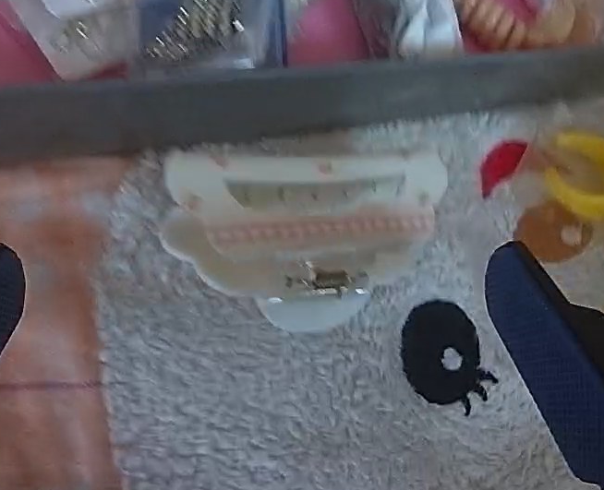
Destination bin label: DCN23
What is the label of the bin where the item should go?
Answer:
DCN23
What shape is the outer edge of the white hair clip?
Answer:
It has a rounded, scalloped outline, a bit like a cloud.
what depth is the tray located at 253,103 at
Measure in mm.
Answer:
151
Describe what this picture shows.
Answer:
A pale claw-style hair clip with a metal spring lies on a fuzzy light cloth with an embroidered black eye, between two dark blue gripper fingers and below a grey edge with small packaged items behind it.
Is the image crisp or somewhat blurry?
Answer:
Somewhat blurry
